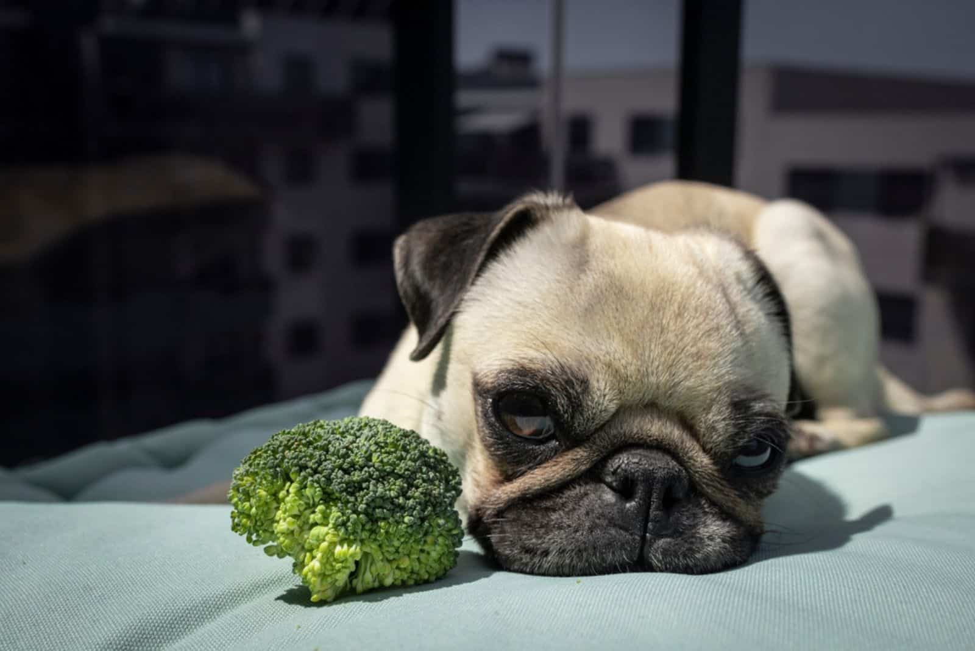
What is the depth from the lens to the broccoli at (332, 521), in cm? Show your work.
Edges: (230, 520), (461, 520)
True span across the line of sight ~ 6.0 cm
Apparent span = 461 - 230 = 231 px
Focal length ~ 1670 px
Depth = focal length * true span / apparent span = 1670 * 6.0 / 231 = 43.4 cm
